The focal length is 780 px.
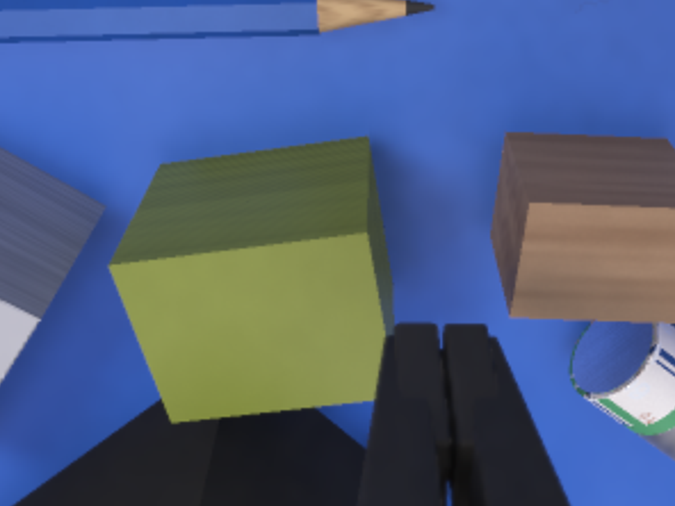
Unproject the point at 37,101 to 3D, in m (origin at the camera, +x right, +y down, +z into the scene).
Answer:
(-0.062, -0.031, 0.166)

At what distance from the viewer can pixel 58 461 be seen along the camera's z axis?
225 mm

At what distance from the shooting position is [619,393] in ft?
0.557

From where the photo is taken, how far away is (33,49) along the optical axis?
0.160 m

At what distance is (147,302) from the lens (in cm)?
14.3

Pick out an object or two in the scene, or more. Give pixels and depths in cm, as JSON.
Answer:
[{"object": "block", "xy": [261, 281], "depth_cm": 14.0}, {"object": "pencil", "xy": [90, 14], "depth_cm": 14.6}]

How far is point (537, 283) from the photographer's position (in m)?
0.148

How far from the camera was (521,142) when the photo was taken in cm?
16.0

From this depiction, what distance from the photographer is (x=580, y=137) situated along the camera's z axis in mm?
163

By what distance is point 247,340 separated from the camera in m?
0.147

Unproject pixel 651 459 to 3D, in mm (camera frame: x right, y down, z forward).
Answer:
(89, 59, 217)
